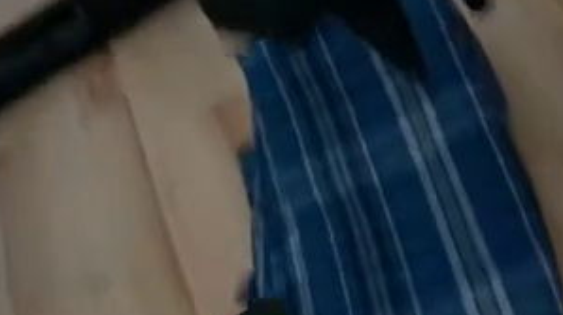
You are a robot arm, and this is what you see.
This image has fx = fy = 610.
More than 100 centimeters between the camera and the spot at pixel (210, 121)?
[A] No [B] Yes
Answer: A
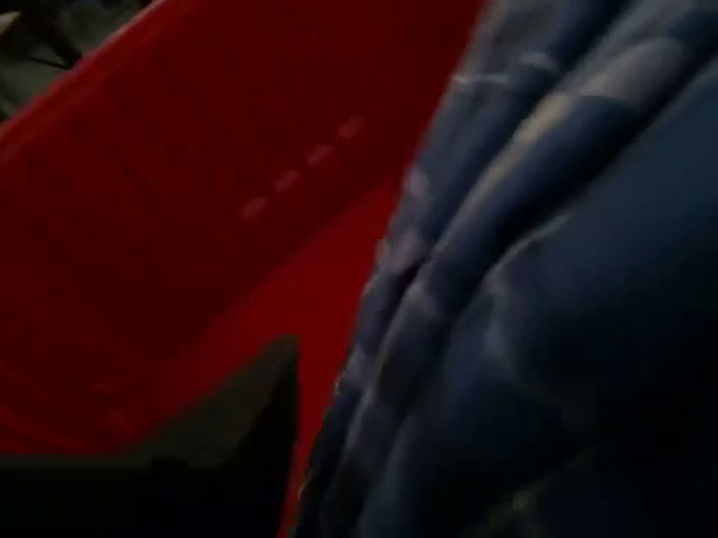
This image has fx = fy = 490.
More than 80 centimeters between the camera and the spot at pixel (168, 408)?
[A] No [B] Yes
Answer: A
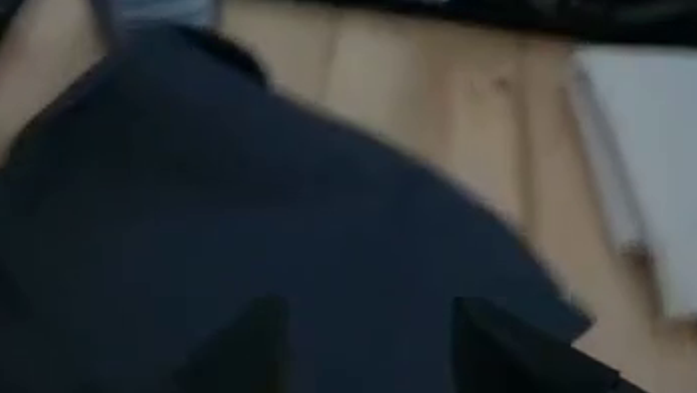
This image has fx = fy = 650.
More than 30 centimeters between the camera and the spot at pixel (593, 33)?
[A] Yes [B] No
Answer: A
